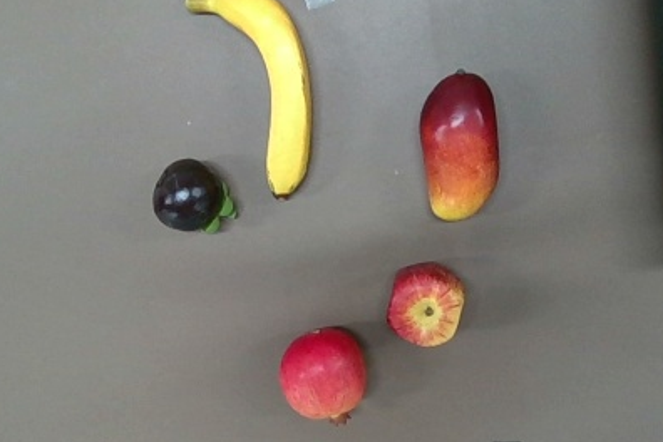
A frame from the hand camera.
* **required jaw opening for the red fruit seen at [323, 365]:** 7.4 cm
* **the apple seen at [427, 300] grip opening:** 5.9 cm
* **camera depth of the banana seen at [248, 7]:** 53.2 cm
